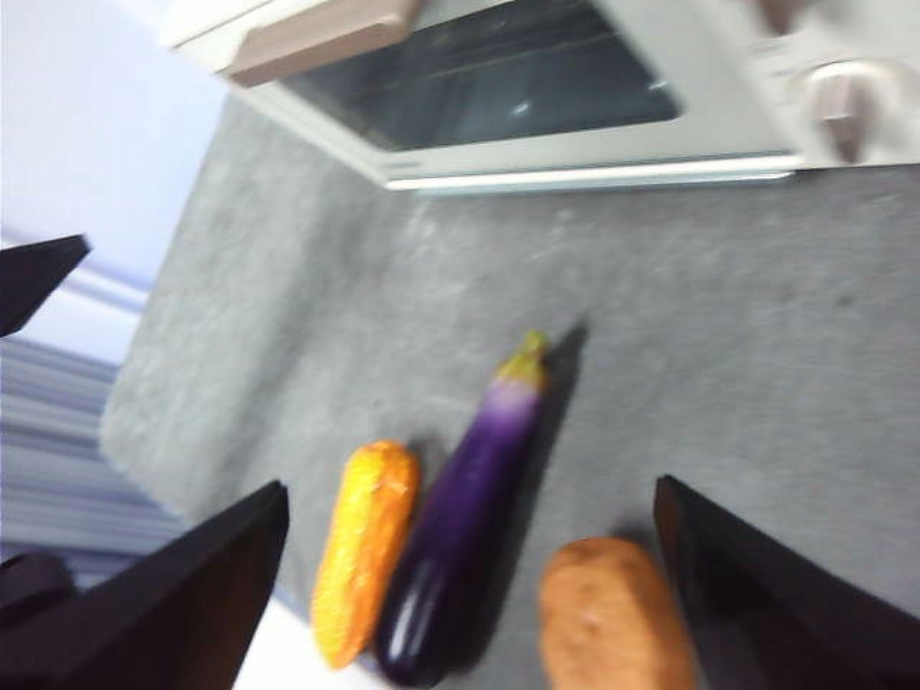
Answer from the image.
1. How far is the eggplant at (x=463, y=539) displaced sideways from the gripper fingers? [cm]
Left: 0.5 cm.
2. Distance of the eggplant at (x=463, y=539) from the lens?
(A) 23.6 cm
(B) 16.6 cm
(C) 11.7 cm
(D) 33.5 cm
(D) 33.5 cm
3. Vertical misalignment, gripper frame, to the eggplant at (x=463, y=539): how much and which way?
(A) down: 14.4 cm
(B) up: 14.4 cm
(A) down: 14.4 cm
